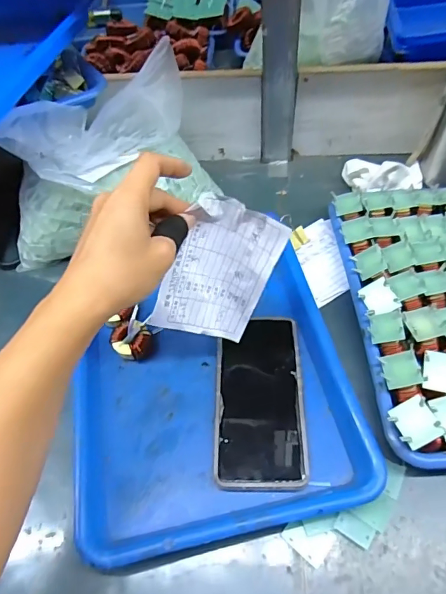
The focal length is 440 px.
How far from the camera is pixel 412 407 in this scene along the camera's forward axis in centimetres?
35.7

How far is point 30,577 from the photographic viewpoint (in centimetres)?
34.2

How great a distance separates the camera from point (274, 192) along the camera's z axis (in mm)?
603

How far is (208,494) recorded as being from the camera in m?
0.374

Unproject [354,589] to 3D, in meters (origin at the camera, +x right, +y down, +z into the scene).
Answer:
(0.097, 0.217, 0.326)

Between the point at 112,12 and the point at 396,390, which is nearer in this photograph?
the point at 396,390

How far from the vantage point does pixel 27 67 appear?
0.450 meters

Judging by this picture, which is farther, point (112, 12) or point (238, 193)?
point (112, 12)

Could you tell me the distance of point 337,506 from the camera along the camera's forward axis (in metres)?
0.335

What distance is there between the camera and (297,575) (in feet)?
1.095

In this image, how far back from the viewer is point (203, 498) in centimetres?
37.3

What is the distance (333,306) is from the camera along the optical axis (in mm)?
481

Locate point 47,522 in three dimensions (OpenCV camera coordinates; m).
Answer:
(-0.148, 0.191, 0.371)

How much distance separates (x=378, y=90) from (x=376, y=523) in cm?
50.2

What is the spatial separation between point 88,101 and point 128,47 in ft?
0.929

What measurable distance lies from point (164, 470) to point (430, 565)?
0.726ft

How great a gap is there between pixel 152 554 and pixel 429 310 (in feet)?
1.045

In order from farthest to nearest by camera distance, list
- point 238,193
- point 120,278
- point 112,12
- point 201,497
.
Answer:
point 112,12
point 238,193
point 201,497
point 120,278

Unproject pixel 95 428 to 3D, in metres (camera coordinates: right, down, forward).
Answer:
(-0.117, 0.121, 0.401)

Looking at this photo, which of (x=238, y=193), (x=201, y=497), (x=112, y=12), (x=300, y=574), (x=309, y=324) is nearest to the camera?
(x=300, y=574)

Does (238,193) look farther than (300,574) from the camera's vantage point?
Yes

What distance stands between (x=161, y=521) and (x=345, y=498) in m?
0.151

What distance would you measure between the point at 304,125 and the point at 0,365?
509mm
